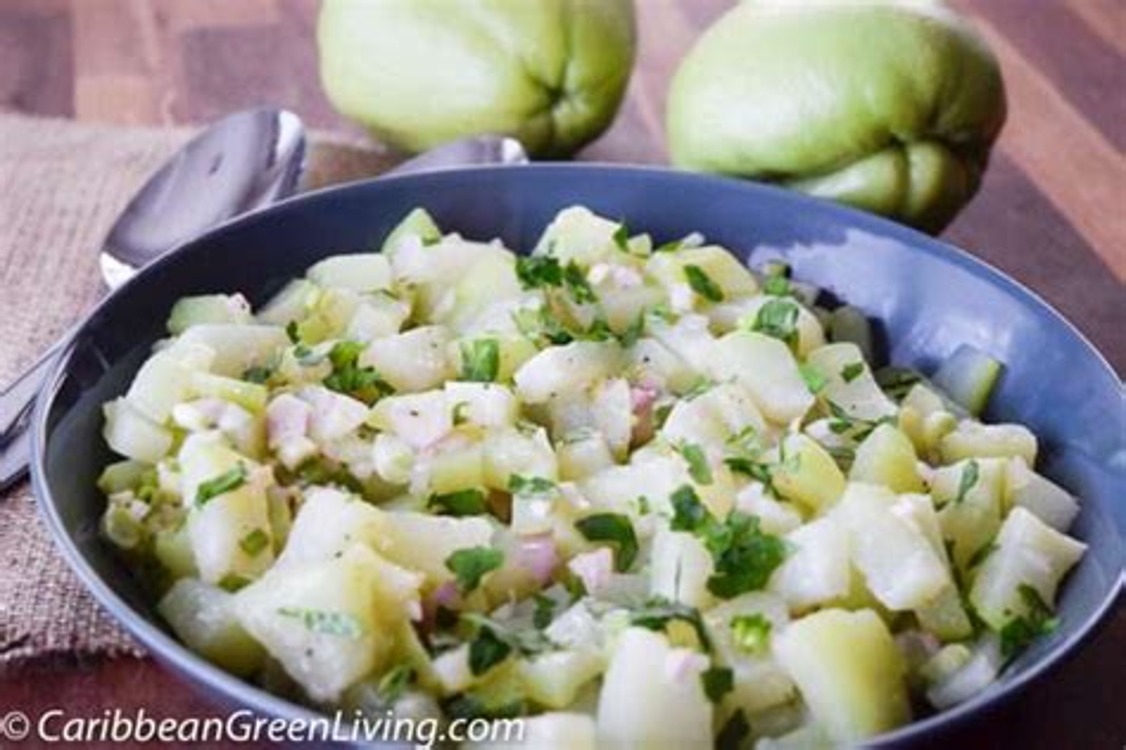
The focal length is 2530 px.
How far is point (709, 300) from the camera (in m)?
0.524
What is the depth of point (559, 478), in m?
0.464
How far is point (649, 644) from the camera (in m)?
0.412
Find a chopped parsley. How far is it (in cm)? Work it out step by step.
Location: (730, 544)
Endpoints: (673, 494), (768, 580)
Apparent size = sqrt((768 - 673)^2 + (580 - 494)^2) = 128 px
Physical size ≈ 2.2 cm
Depth = focal length * physical size / apparent size = 2530 * 2.2 / 128 = 43.5 cm
